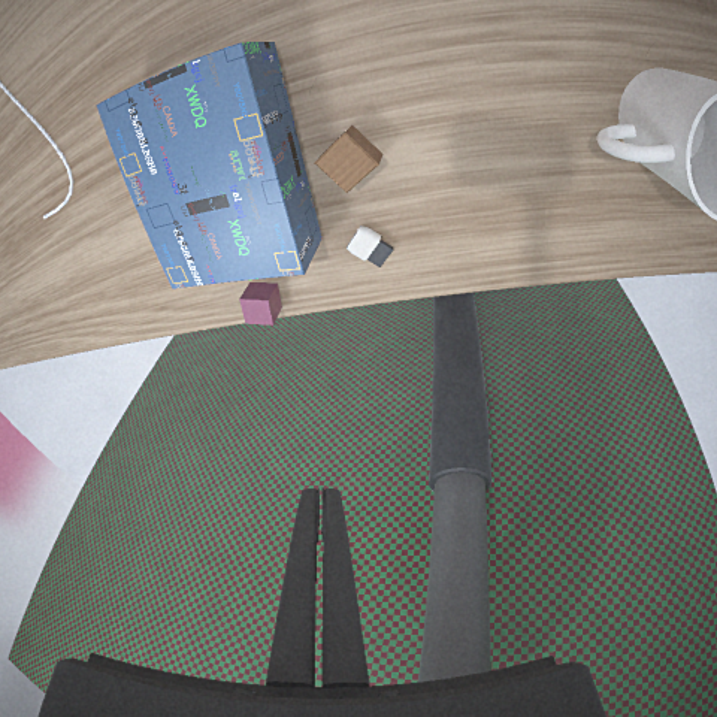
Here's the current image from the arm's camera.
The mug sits 13.5 inches from the gripper's fingertips.
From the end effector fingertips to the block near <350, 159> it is 8.0 inches.
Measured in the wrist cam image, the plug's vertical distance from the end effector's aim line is 2.3 inches up.
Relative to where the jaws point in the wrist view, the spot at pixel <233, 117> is 6.1 inches up.
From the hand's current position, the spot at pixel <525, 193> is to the right.
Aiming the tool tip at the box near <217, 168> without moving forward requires 2.7 inches left and 4.8 inches up.
